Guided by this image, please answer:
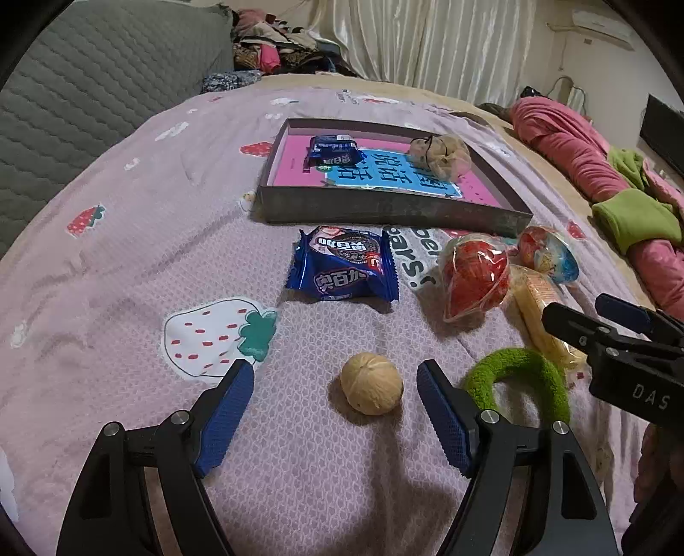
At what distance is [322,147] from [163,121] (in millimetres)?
462

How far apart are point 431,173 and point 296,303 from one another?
27.9cm

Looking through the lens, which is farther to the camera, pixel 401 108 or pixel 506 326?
pixel 401 108

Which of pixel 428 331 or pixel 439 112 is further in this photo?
pixel 439 112

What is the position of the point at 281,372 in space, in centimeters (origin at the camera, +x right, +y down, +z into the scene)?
(-3.1, 4.3, 13.6)

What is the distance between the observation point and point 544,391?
11.8 centimetres

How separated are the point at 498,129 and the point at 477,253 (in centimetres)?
97.9

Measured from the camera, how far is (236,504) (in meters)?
0.086

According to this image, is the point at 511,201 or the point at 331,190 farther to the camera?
the point at 511,201

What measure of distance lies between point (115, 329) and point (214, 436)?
4.99 inches

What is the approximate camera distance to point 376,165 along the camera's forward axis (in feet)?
1.029

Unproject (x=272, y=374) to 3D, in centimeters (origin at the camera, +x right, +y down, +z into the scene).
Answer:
(-3.5, 4.3, 13.4)

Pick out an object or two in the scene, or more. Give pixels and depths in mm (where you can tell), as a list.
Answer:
- grey quilted headboard [86, 86]
- red egg toy [477, 278]: 144 mm
- blue cookie packet [342, 270]: 164 mm
- walnut [372, 388]: 116 mm

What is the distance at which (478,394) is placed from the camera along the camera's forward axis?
4.46 inches

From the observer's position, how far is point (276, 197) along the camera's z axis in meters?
0.217

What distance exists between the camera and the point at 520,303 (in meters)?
0.165

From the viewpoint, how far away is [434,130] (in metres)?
0.446

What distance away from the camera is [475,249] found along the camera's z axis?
149 mm
